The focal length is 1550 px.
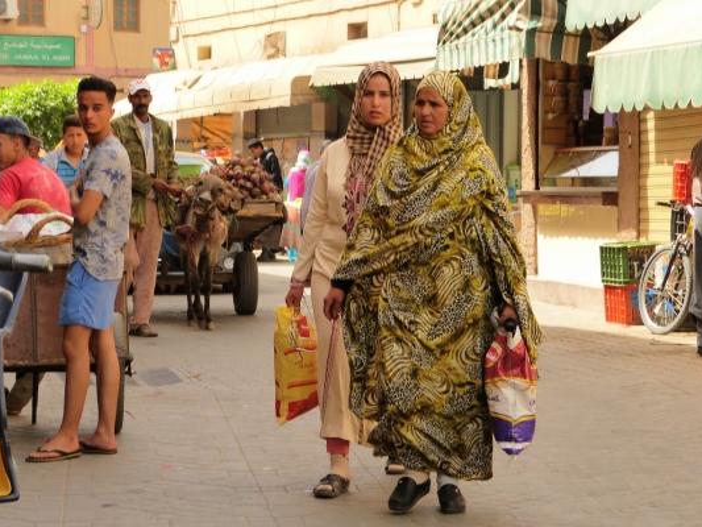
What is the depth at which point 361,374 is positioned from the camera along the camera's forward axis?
667 cm

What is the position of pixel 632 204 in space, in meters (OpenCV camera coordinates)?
(2.91, -0.60, 15.97)

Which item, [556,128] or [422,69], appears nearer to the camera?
[556,128]

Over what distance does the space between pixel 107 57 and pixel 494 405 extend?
5207cm

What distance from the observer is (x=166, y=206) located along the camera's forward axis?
1318 centimetres

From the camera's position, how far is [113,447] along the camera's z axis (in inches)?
310

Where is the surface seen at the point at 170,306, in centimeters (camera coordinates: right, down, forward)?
(-194, 46, 1666)

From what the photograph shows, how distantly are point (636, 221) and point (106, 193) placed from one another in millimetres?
9327

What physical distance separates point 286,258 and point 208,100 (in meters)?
6.98

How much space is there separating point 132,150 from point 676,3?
4.98m

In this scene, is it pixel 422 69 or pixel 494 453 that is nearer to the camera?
pixel 494 453

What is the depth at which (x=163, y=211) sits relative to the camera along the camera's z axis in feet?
43.2

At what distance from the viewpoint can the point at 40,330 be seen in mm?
7966

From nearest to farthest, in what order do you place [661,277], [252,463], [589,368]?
[252,463], [589,368], [661,277]

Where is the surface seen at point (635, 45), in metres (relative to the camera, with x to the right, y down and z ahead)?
(2.43, -1.86, 13.24)

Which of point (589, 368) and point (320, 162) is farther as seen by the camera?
point (589, 368)

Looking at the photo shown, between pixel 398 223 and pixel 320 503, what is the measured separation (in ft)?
4.22

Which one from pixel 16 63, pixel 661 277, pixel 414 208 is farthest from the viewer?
pixel 16 63

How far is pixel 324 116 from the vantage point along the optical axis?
103 ft

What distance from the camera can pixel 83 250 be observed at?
7.61 metres

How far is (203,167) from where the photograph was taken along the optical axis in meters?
18.8

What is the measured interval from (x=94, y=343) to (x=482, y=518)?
2.37 m

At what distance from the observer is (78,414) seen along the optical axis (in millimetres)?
7699
